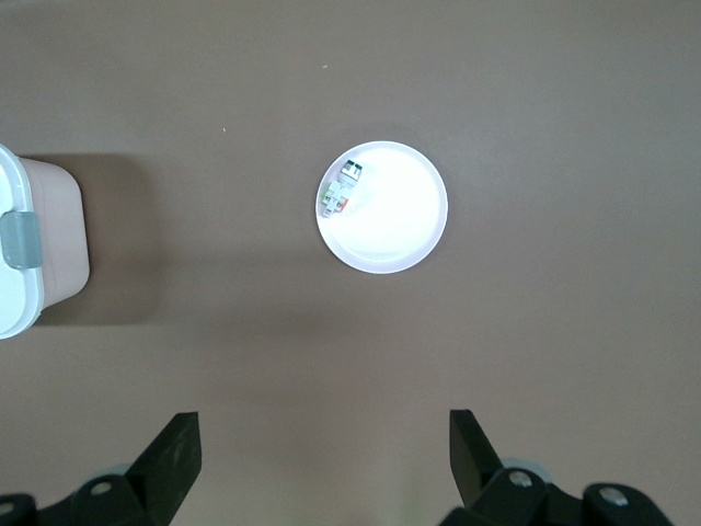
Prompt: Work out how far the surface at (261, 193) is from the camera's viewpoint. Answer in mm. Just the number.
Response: 616

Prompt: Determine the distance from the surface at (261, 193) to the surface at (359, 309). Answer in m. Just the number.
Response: 0.224

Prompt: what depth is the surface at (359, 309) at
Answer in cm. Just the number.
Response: 63.6

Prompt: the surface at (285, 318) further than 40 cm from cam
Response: Yep.

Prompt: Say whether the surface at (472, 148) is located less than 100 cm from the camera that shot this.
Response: Yep.

